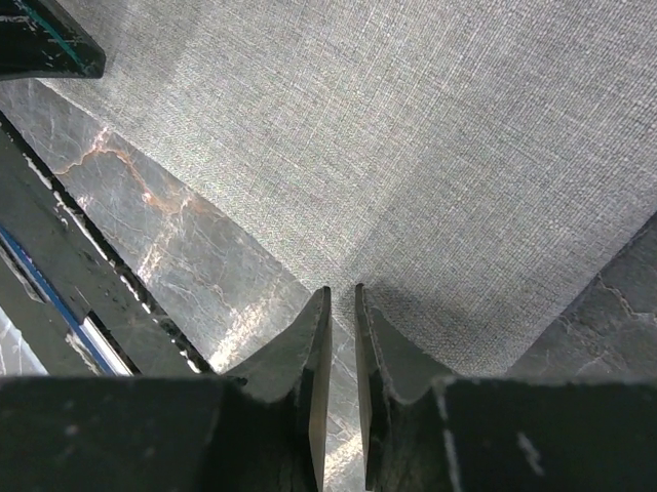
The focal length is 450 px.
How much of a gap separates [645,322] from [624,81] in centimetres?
6.9

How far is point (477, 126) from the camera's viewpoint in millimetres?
134

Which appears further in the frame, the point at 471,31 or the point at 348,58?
the point at 348,58

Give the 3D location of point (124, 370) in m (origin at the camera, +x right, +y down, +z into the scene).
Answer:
(-0.119, 0.073, 0.264)

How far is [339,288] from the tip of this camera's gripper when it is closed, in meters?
0.022

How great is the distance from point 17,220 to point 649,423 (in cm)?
33.5

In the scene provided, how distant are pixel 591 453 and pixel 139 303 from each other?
0.809 ft

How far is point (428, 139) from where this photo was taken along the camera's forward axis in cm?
14.3

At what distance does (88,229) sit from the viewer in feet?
0.833

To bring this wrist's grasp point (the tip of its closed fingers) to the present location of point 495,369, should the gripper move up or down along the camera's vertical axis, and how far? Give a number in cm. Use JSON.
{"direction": "down", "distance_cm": 2.5}

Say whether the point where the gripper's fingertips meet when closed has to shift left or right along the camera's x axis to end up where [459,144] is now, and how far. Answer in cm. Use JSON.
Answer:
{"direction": "right", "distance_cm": 3.6}

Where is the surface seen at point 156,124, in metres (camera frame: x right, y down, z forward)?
(-0.076, -0.054, 0.199)

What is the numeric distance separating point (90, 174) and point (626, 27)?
0.243 metres

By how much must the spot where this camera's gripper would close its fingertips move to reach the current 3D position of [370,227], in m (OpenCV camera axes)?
(0.010, -0.024, 0.010)

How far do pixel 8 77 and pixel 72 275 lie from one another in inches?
5.06

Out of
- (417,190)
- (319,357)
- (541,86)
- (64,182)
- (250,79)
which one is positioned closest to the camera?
(319,357)

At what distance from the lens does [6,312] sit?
311mm

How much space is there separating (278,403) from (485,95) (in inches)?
4.54

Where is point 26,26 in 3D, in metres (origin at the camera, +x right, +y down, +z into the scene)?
(-0.111, -0.081, 0.167)

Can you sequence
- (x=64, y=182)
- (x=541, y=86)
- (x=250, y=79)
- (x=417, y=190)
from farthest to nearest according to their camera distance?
1. (x=64, y=182)
2. (x=250, y=79)
3. (x=417, y=190)
4. (x=541, y=86)

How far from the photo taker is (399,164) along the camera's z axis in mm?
149

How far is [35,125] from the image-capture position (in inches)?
10.13

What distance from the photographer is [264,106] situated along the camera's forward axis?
0.172m

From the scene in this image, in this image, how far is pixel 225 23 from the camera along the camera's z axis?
17.4 cm

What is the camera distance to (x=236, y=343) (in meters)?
0.214

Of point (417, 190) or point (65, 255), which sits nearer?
point (417, 190)

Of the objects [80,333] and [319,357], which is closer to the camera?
[319,357]
